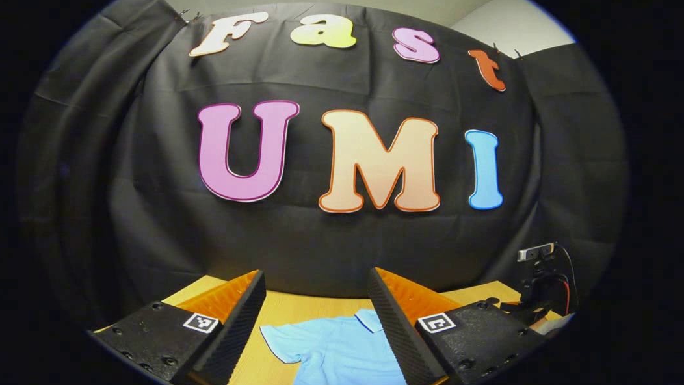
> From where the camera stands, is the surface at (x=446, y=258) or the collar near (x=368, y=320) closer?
The collar near (x=368, y=320).
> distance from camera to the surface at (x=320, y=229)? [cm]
51.2 cm.
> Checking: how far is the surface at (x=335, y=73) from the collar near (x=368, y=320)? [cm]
77.9 cm.
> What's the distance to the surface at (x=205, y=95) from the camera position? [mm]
482 mm.
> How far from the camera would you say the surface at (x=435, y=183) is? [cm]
53.3 cm.
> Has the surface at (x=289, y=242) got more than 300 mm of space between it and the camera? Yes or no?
Yes.
